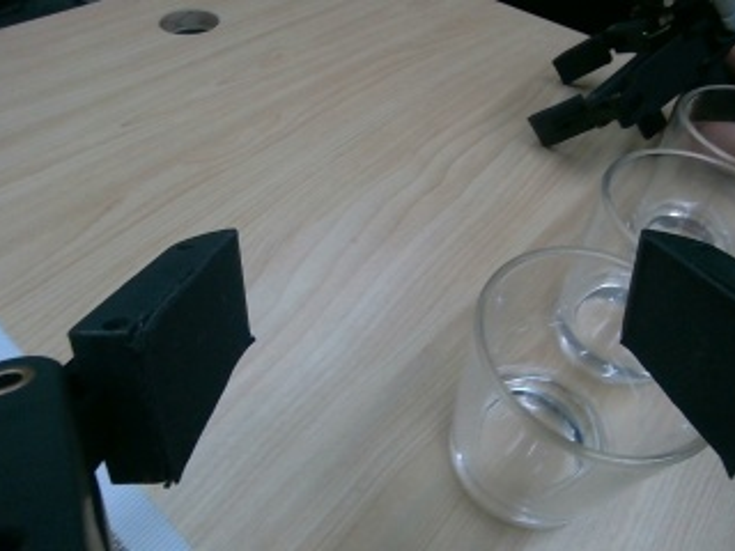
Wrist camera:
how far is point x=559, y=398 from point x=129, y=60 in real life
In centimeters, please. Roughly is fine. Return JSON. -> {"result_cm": 40}
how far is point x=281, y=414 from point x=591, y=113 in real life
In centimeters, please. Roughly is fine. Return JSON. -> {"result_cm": 25}
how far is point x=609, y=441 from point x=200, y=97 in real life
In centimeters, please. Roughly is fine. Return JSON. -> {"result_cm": 34}
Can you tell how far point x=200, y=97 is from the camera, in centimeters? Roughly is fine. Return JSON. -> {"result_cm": 37}
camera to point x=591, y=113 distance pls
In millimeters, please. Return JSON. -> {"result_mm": 296}
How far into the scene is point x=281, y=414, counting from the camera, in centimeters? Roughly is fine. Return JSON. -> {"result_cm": 21}
